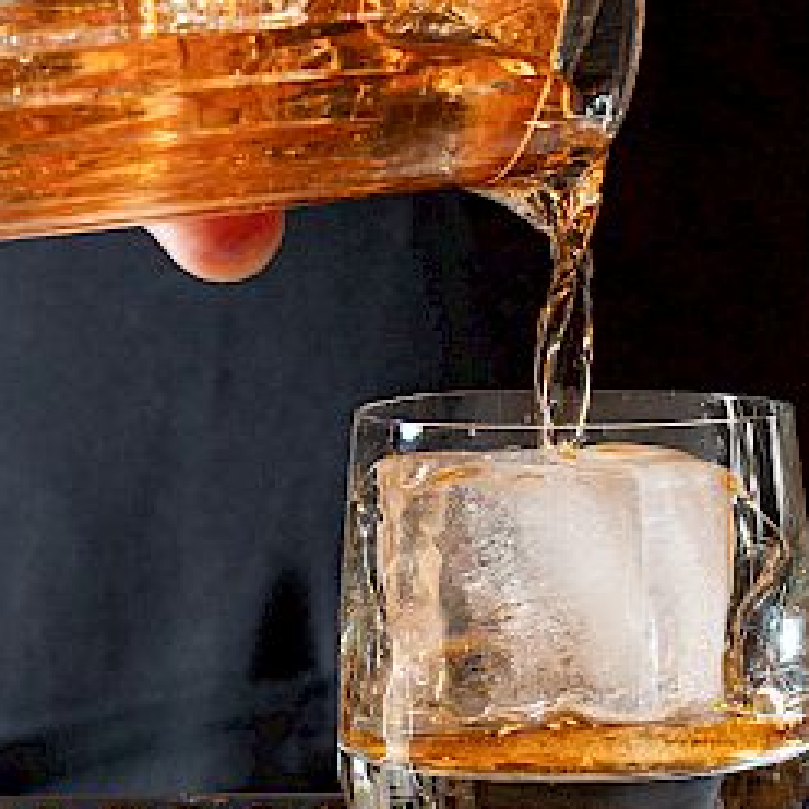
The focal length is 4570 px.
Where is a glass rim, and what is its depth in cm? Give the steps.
Pixel: (597, 420)
Endpoints: (355, 414), (794, 411)
Size in pixels = √((794 − 355)² + (414 − 411)²) = 439 px
Physical size ≈ 8.4 cm
Distance from the camera = focal length × physical size ÷ size in pixels = 4570 × 8.4 ÷ 439 = 87.4 cm
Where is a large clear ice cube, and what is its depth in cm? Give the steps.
Pixel: (555, 584)
Endpoints: (381, 584), (732, 581)
Size in pixels = √((732 − 381)² + (584 − 581)²) = 351 px
Physical size ≈ 6.3 cm
Distance from the camera = focal length × physical size ÷ size in pixels = 4570 × 6.3 ÷ 351 = 82.0 cm
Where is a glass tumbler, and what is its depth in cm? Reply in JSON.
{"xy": [578, 637], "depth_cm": 81.2}
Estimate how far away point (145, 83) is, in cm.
78.6
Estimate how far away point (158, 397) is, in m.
1.149
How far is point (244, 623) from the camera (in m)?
1.144
